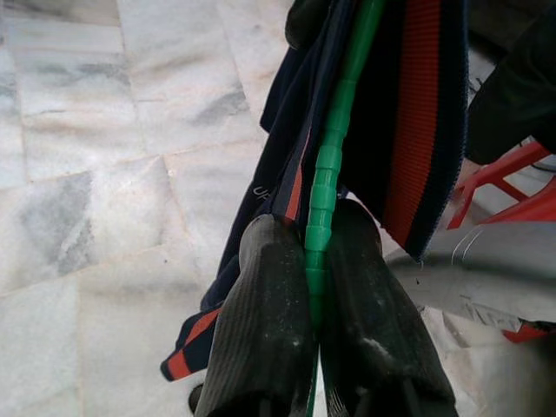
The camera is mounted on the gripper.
<question>Find which of the point at <479, 293> and the point at <80, 300> lies farther from the camera.</question>
<answer>The point at <80, 300>.</answer>
<question>So how far is the point at <184, 234> from the point at <460, 375>?</question>
<answer>About 73 cm.</answer>
<question>How far away does the point at <184, 234> sit from the point where this was shot?</question>
<answer>About 82 cm.</answer>
<question>The point at <229, 98> and the point at <56, 151>: which of them is farther from the lens?</question>
<answer>The point at <229, 98>.</answer>
<question>How far from the camera would you say the point at <460, 375> is?</question>
<answer>About 82 cm.</answer>
<question>Report the depth value at the point at <95, 301>.</question>
<answer>About 72 cm.</answer>
